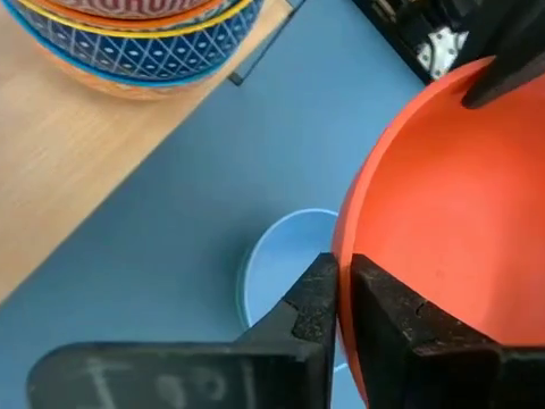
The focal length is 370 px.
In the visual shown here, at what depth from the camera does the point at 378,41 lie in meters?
0.520

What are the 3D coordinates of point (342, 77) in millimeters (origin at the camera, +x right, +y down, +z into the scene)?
(94, -169, 485)

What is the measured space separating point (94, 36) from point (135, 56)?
16mm

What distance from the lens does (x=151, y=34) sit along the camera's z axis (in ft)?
0.505

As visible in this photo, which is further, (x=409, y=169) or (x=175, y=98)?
(x=175, y=98)

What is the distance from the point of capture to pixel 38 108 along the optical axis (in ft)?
0.690

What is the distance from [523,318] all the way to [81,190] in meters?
0.230

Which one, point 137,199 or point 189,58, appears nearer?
point 189,58

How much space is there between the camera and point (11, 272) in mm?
196

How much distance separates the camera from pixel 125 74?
17.8cm

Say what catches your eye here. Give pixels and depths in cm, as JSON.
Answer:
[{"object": "pale blue bowl", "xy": [279, 278], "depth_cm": 40.8}]

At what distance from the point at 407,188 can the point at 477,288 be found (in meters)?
0.057

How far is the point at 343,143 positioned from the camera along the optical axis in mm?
471

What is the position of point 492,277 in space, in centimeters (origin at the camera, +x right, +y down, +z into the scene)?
(9.8, 3.3, 15.5)

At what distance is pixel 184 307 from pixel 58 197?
19.4 cm

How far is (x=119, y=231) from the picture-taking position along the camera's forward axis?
35.7 centimetres

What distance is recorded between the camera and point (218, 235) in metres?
0.392

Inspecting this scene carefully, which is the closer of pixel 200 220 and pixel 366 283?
pixel 366 283
